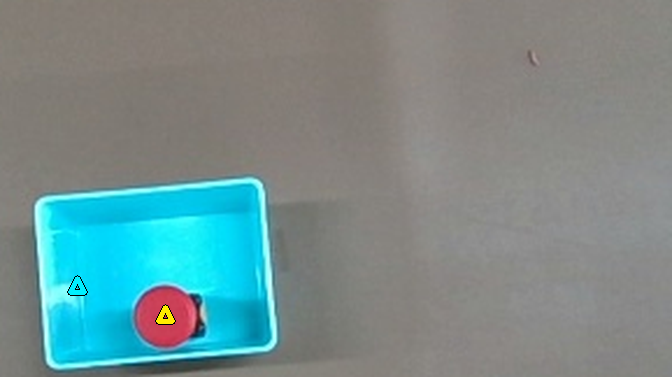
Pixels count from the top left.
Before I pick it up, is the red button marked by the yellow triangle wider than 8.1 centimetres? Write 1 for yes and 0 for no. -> 0
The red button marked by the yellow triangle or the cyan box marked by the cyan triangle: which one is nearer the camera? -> The red button
